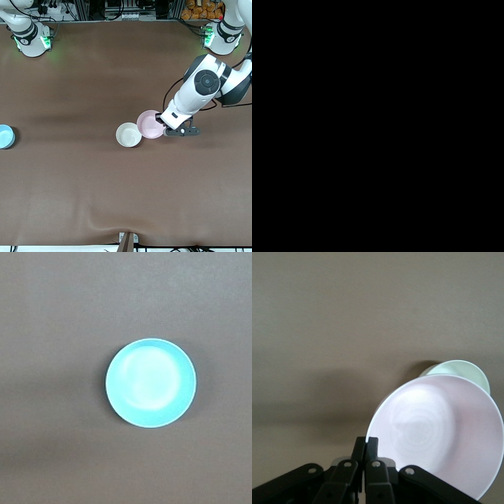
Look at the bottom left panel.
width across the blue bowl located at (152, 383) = 4.9 inches
